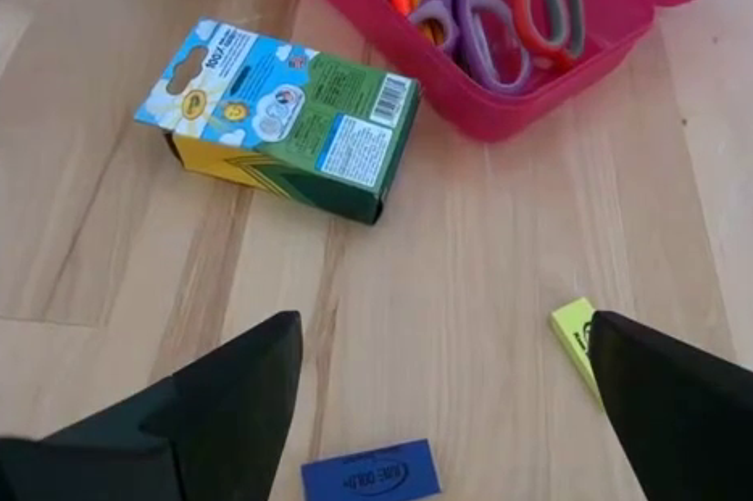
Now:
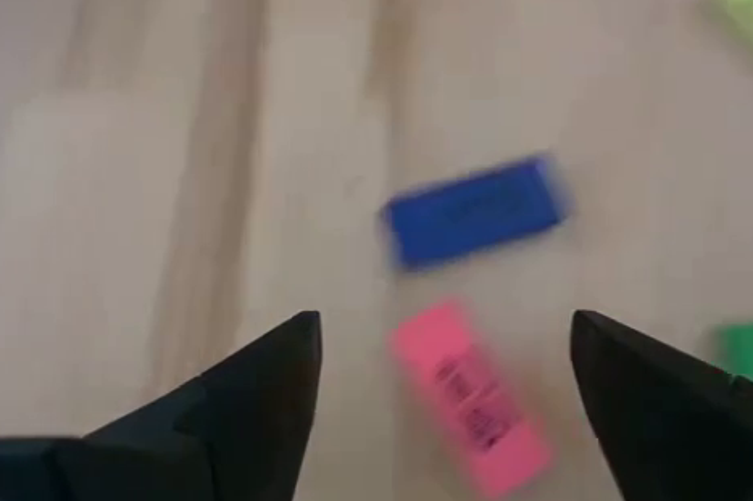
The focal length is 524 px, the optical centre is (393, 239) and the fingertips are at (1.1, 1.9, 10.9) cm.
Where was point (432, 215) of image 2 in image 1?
[334, 477]
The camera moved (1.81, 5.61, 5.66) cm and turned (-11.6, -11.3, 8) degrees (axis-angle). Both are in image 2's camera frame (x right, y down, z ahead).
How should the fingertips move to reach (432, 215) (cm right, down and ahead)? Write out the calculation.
In image 1: (334, 477)
Lens distortion: small
With the camera's turn undone = (334, 477) rotated by (11.6, 11.3, -8) degrees = (463, 357)
Disparity in y = 357 - 215 = 142 px
Pixels from centre = 357 - 239 = 118 px
Depth = (focal length * move down - pixels from centre * move ahead) / disparity = (524 * 5.61 - 118 * 5.66) / 142 = (2939.64 - 667.88) / 142 = 2271.76 / 142 = 16.0 cm
Right of the camera = (x - centre x) * depth / focal length = (432 - 393) * 16.0 / 524 = 1.2 cm
Down from the camera = (y - centre y) * depth / focal length = (215 - 239) * 16.0 / 524 = -0.7 cm
From the fingertips = (right, down, depth) - fingertips = (1.2, -0.7, 16.0) - (1.1, 1.9, 10.9) = (0.1, -2.6, 5.1) cm
Between the fingers? no
